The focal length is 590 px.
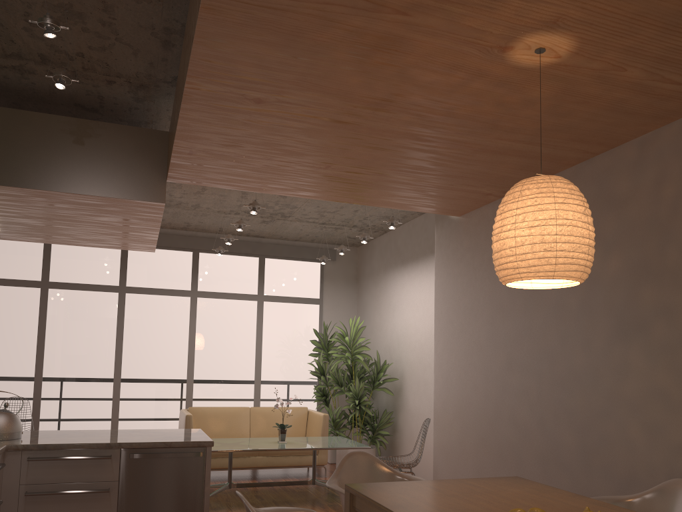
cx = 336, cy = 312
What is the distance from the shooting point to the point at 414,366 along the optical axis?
7.66 m

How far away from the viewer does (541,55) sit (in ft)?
8.55

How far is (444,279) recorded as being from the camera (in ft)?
18.3

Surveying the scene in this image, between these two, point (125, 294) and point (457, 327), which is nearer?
point (457, 327)

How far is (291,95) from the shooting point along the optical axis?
120 inches

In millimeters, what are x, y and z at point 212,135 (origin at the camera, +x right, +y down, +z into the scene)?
(-764, -1092, 3606)

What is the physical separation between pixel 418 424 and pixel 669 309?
4.55 metres

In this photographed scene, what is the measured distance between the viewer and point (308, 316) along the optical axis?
945 cm

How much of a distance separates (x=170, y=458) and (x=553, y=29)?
3133 millimetres

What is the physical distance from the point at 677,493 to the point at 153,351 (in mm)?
7152

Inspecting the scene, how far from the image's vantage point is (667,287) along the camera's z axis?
3240mm

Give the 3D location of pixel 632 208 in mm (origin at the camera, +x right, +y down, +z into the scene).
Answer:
(1761, -623, 3500)

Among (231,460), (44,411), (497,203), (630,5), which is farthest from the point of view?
(44,411)

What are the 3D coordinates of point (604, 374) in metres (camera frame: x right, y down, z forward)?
(1.66, 0.38, 3.64)

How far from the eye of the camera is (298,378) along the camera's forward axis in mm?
9314

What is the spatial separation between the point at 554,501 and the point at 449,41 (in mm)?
2088

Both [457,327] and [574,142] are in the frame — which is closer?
[574,142]

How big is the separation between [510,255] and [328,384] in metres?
6.41

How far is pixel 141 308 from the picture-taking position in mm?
8623

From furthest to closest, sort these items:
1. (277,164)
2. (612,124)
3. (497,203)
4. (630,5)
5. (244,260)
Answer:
(244,260), (497,203), (277,164), (612,124), (630,5)

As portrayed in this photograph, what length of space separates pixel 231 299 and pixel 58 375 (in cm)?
264

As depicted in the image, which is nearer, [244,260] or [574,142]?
[574,142]

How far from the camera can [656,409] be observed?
10.7ft
